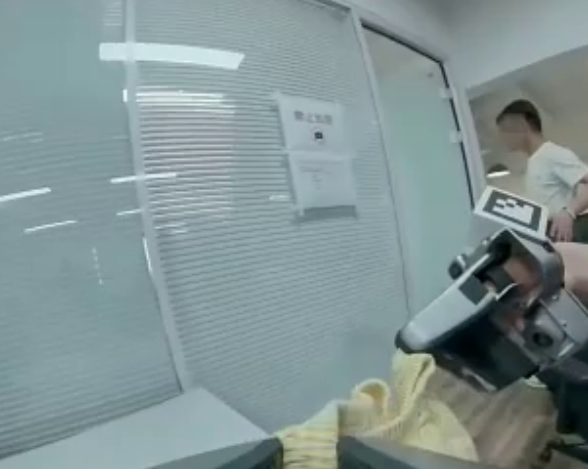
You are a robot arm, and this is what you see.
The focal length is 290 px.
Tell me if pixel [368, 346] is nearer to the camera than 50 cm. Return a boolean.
False

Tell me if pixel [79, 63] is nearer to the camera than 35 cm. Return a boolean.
False

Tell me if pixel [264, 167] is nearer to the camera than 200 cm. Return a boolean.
True

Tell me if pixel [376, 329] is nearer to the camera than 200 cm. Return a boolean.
True

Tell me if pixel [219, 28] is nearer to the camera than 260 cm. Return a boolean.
True

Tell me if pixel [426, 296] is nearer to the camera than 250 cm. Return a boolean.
True

